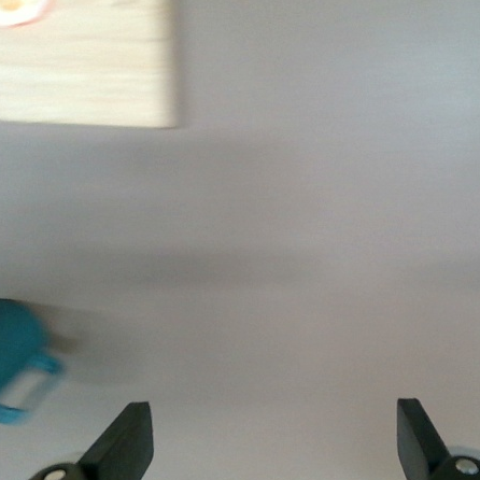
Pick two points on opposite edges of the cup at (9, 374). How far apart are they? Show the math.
Physical size ≈ 10.8 cm
Opposite edges: (9, 299), (9, 423)
Apparent size = 423 - 299 = 124 px
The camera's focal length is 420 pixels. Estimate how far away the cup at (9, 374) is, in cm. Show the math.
Depth = focal length · physical size / apparent size = 420 · 10.8 / 124 = 36.6 cm
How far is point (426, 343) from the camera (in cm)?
40.3
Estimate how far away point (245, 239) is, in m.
0.370
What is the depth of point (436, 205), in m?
0.361
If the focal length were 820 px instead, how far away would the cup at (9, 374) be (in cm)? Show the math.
Depth = focal length · physical size / apparent size = 820 · 10.8 / 124 = 71.4 cm
